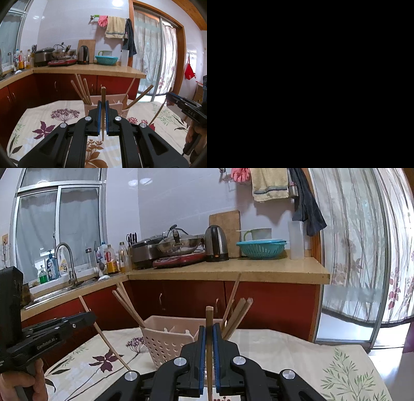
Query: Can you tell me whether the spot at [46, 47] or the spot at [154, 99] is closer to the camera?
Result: The spot at [46, 47].
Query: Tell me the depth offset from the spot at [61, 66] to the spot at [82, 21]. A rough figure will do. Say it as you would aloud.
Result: Eight inches.
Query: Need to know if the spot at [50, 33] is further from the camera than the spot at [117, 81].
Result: Yep.
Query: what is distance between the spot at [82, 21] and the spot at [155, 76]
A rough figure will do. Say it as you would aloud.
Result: Sixty-five inches.
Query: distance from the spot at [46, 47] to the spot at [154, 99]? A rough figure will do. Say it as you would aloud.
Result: Ninety-five inches.
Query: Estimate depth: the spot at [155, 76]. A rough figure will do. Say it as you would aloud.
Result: Fifty-three inches.
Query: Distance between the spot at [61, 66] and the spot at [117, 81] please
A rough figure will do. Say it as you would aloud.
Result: Twenty-two inches.
